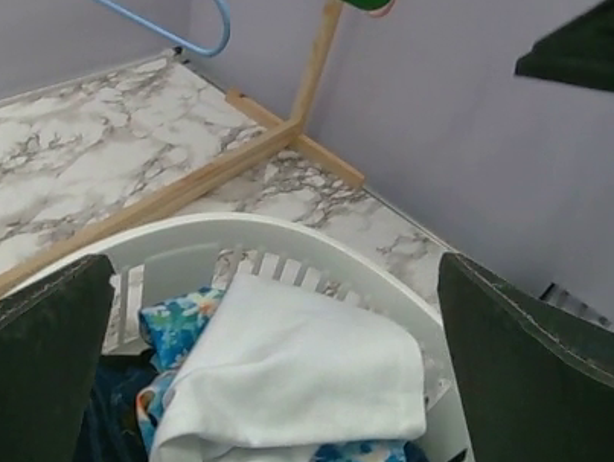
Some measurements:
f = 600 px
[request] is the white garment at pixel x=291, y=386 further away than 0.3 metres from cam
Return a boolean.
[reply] True
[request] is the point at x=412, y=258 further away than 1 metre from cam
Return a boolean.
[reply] False
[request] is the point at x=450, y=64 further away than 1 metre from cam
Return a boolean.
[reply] False
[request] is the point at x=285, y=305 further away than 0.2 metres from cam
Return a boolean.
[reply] True
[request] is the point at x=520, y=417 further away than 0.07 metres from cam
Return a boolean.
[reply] True
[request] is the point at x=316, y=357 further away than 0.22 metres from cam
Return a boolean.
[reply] True
